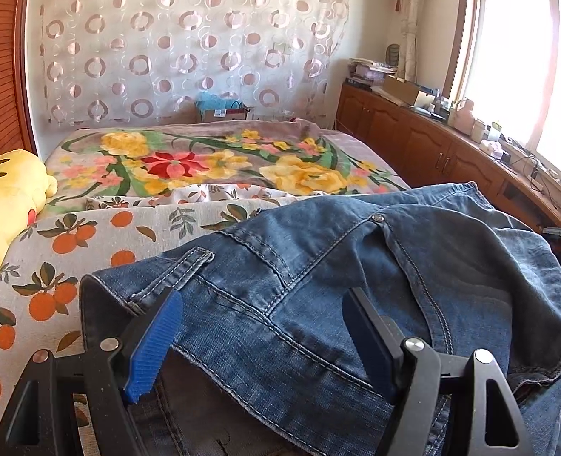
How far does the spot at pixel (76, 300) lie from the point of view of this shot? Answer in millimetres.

130 millimetres

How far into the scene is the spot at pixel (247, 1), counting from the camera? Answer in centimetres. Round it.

122 centimetres

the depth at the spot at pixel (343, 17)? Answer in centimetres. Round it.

146 centimetres

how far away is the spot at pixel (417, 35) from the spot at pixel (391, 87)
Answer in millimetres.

621 millimetres

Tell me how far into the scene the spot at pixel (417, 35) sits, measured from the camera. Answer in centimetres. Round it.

141 centimetres

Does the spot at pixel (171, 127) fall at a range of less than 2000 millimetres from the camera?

yes

